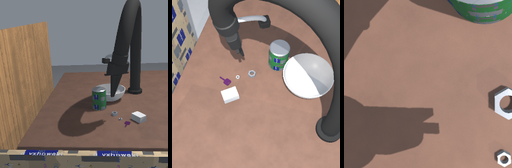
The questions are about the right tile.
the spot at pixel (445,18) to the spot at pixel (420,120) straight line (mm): 108
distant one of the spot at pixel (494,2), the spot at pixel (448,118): spot at pixel (448,118)
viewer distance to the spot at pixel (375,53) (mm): 274
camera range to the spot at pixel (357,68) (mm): 280
